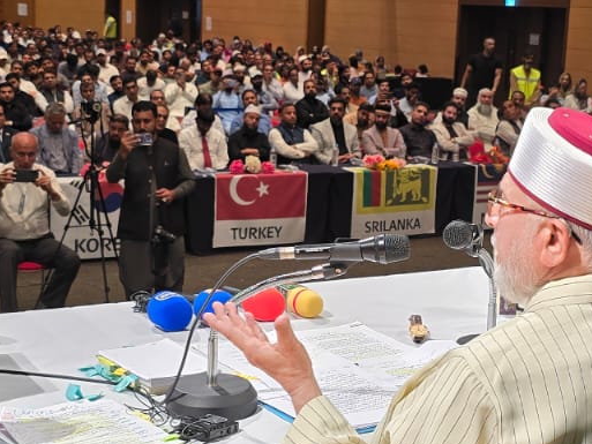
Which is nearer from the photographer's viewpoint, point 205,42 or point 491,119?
point 491,119

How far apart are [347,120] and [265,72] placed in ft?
21.1

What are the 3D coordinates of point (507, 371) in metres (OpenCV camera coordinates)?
(0.30, 0.21, 1.77)

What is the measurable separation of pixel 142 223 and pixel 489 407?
587 centimetres

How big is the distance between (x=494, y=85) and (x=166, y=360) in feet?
55.8

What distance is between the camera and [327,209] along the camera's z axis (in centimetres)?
1051

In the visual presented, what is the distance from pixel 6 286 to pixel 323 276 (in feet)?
16.3

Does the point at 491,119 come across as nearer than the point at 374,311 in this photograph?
No

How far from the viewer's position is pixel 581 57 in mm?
18685

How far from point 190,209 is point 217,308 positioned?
7.75 metres

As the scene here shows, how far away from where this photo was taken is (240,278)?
8943mm

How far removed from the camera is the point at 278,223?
10.3 metres

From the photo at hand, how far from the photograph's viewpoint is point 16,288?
8272 millimetres

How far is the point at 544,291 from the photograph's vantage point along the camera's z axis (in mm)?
1904

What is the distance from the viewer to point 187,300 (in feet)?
10.3

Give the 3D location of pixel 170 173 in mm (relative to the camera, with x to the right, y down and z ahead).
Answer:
(-775, -298, 7749)

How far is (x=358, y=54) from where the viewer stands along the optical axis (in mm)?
22006

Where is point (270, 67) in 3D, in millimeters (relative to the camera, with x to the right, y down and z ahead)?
(-397, -2434, 19822)

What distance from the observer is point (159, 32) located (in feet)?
94.0

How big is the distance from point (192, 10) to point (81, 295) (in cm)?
2080

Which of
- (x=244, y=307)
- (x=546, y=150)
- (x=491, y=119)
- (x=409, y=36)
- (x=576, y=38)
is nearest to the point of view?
(x=546, y=150)

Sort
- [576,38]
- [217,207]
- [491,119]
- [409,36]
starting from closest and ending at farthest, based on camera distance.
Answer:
[217,207]
[491,119]
[576,38]
[409,36]
